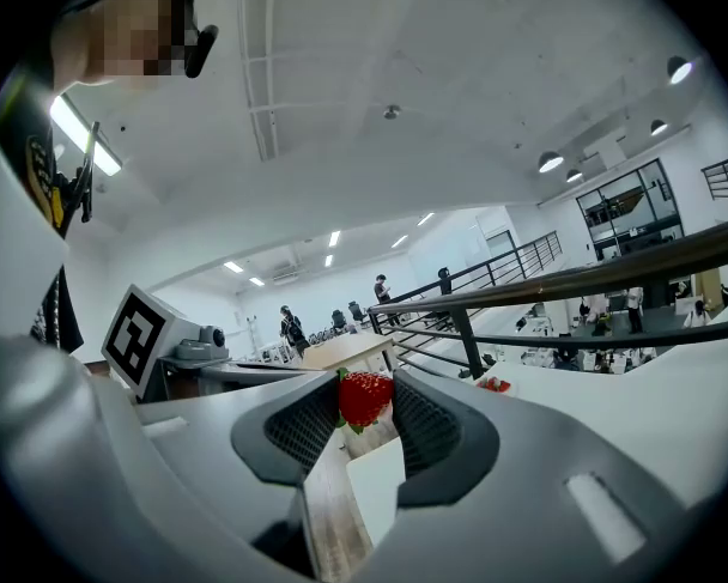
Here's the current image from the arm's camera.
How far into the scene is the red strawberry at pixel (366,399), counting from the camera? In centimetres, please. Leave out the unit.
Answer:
9.7
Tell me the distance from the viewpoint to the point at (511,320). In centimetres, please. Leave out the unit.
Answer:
290.4
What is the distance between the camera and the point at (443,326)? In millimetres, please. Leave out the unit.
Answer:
3102
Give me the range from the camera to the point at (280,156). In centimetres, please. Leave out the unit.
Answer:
208.4
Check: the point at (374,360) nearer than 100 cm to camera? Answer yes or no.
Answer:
no
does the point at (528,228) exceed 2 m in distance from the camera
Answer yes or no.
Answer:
yes
